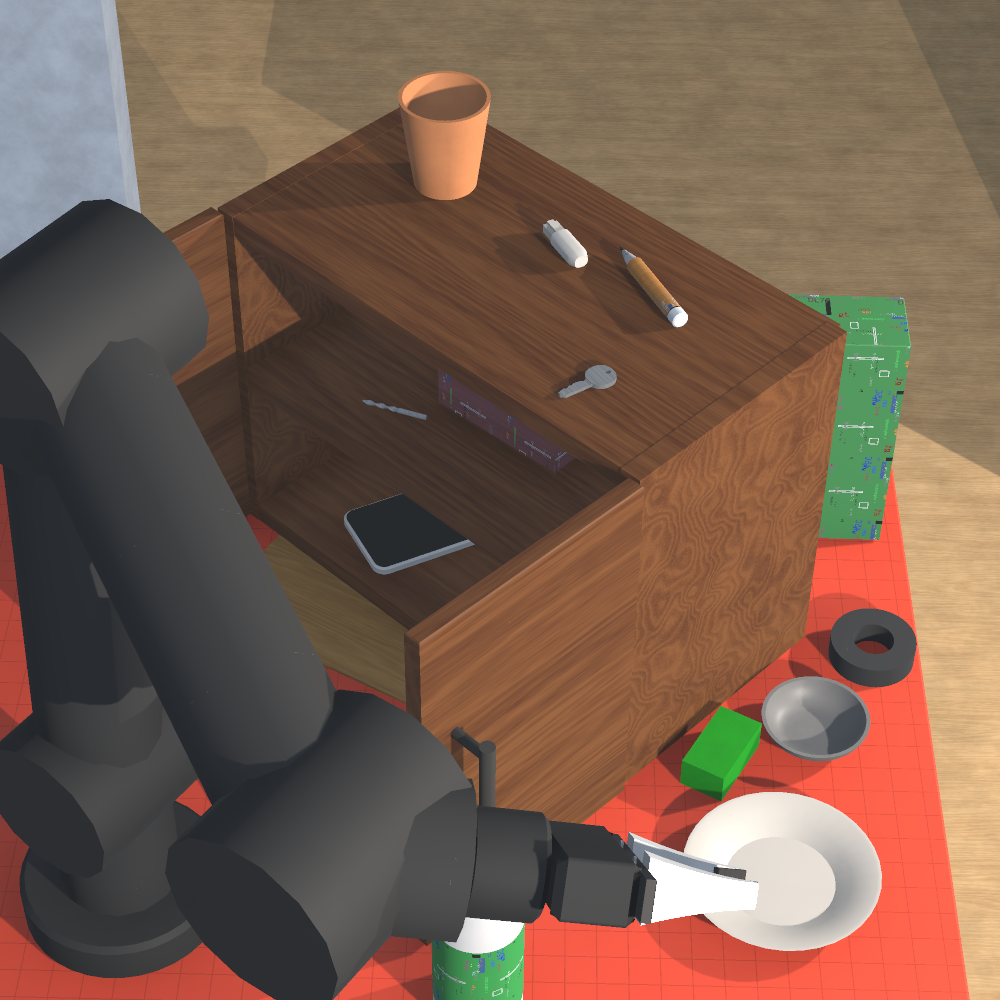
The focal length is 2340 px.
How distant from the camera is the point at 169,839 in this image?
1.609 meters

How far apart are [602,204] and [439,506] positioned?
0.846ft

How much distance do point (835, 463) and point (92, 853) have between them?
69.7 centimetres

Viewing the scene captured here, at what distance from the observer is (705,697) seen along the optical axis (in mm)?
1781

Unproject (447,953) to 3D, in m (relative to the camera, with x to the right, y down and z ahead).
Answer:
(-0.034, 0.298, 1.536)

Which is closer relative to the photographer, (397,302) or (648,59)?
(397,302)

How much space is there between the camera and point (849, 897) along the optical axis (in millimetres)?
1666

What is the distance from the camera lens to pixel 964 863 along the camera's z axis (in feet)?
8.887

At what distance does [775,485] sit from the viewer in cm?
168.6

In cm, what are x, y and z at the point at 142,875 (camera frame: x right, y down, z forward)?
(-24.4, 25.6, 159.9)

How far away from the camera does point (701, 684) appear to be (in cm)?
176.4

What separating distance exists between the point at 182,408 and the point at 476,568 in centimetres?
65.7

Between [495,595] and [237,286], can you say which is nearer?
[495,595]

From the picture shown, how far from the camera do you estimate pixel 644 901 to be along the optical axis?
1.155m

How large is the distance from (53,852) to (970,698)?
63.02 inches

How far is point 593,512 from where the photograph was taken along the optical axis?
1.512 m
